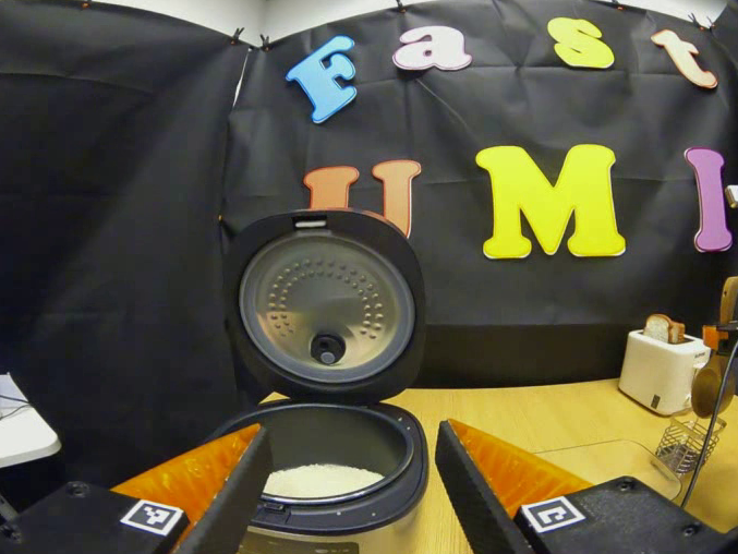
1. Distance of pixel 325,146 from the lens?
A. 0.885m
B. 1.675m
A
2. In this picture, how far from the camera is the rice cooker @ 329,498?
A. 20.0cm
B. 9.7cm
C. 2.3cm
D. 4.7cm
A
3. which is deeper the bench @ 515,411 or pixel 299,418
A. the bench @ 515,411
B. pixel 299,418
A
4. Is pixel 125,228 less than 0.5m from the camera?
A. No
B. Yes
A
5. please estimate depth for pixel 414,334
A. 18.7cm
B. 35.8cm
B
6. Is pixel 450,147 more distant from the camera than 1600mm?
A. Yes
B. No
B
